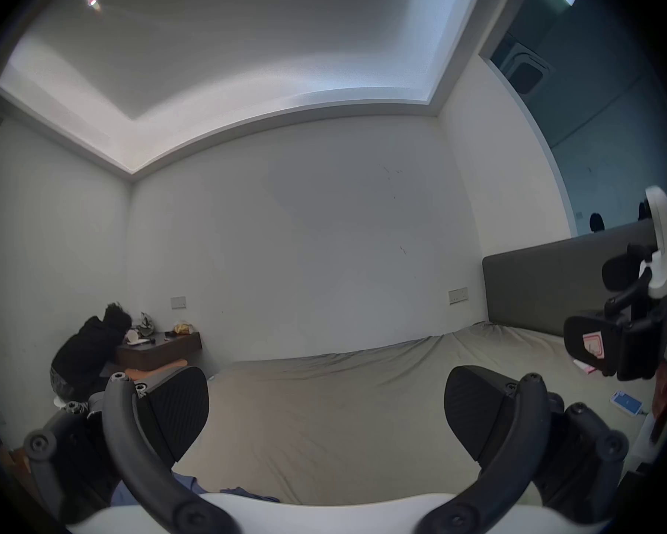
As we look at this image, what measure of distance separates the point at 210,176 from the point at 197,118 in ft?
2.48

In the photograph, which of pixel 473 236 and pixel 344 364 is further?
pixel 473 236

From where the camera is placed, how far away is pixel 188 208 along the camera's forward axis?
1479mm

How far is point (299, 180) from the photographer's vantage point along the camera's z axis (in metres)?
1.48

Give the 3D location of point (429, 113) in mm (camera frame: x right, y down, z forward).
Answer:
(908, -1426, 1486)

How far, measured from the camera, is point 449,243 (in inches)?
56.42

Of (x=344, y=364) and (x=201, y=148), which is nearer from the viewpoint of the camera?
(x=344, y=364)

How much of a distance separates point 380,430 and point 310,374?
61.1 cm

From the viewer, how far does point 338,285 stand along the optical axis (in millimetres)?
1420

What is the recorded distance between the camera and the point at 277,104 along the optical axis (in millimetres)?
1453

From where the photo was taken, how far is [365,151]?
149.8 cm

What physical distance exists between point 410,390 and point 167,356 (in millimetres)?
1418

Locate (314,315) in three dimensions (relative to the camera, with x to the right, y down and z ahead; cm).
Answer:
(-12.8, 33.4, 140.5)

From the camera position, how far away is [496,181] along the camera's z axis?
1095 millimetres

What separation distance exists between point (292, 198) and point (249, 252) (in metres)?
0.51

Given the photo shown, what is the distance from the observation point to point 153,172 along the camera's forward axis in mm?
1527

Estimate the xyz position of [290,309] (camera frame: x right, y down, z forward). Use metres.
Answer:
(-0.292, 0.294, 1.409)

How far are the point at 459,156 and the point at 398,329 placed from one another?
1.50m

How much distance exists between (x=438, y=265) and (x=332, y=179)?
100.5 cm

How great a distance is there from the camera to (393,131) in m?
1.51

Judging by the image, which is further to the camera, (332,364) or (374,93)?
(374,93)
